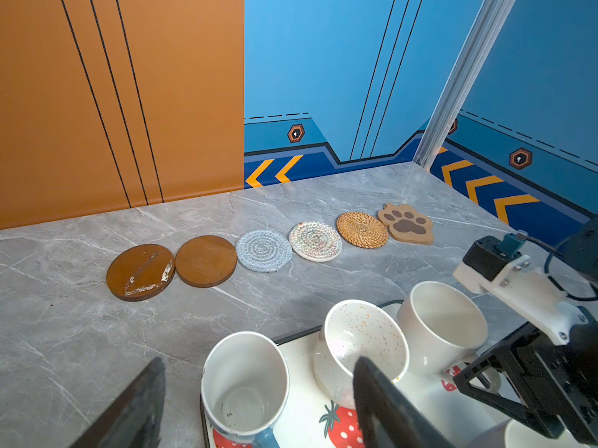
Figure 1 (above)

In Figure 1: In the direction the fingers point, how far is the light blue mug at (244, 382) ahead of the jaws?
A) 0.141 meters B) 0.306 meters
A
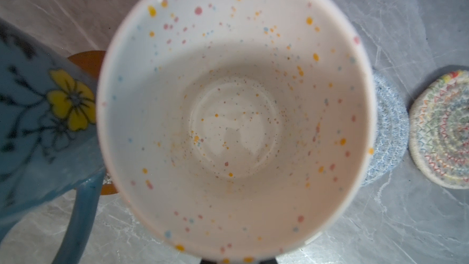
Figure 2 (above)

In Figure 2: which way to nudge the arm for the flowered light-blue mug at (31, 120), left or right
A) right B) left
B
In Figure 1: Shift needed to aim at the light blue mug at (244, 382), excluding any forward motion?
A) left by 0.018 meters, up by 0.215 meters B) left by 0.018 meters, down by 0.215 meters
B
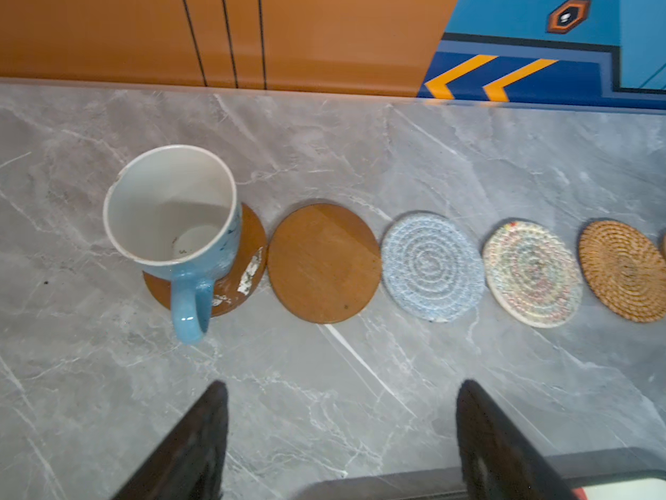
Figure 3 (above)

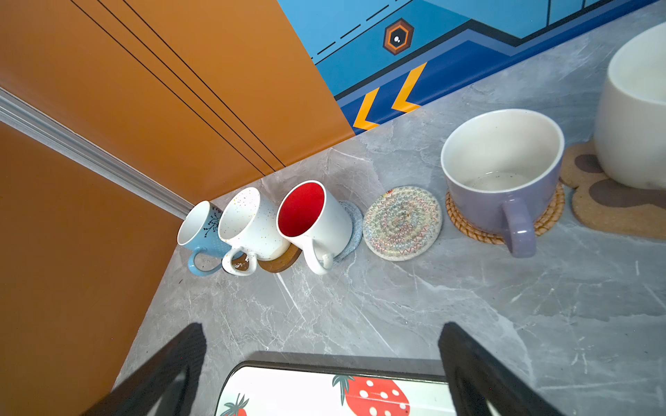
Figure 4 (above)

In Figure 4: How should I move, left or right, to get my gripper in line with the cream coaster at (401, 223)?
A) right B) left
A
